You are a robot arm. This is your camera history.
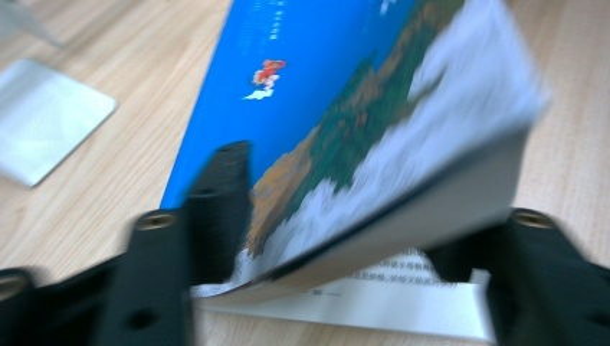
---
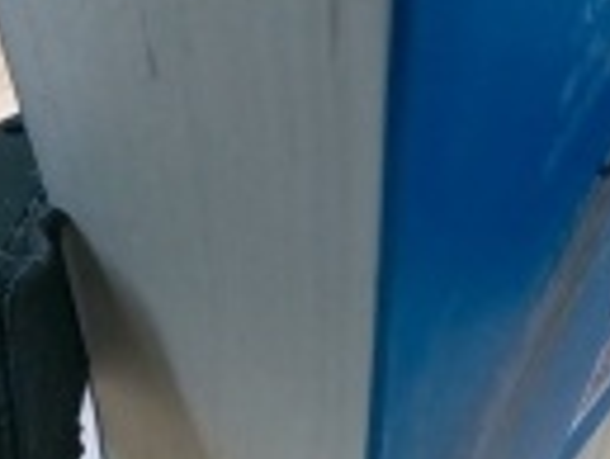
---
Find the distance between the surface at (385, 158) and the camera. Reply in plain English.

Looks like 2.5 inches.

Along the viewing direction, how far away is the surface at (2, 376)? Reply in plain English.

The surface at (2, 376) sits about 3.0 inches away.

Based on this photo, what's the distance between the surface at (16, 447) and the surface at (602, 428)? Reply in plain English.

About 6.2 inches, straight-line.

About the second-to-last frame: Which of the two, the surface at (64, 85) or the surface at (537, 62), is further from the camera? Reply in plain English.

I'd go with the surface at (64, 85).

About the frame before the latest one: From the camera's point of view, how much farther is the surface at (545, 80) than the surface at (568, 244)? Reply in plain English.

The surface at (545, 80) is 6.0 inches farther back.

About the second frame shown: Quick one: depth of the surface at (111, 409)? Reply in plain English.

I'd estimate 4.1 inches.

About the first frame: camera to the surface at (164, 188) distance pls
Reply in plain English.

Depth: 8.0 inches.

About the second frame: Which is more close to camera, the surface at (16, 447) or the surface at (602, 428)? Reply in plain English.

The surface at (16, 447) is closer.

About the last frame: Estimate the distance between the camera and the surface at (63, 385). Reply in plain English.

3.5 inches, roughly.

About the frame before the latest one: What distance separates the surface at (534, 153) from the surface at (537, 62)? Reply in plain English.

Just about 3.2 inches.

